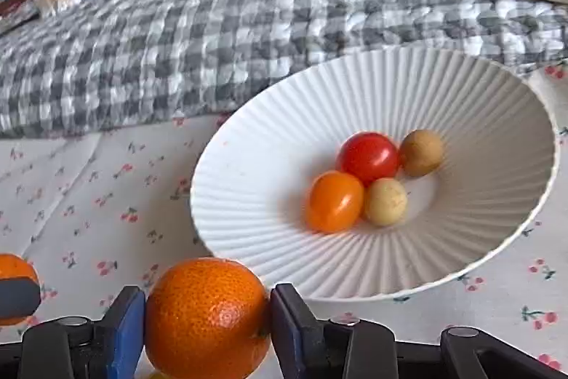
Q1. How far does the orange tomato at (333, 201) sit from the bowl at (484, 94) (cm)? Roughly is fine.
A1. 12

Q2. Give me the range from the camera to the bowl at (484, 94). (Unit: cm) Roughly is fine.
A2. 31

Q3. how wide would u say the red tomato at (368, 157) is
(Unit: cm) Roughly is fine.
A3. 4

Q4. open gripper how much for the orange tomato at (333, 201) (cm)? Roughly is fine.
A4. 3

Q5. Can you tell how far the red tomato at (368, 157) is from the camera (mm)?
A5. 308

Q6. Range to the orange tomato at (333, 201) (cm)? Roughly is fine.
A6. 29

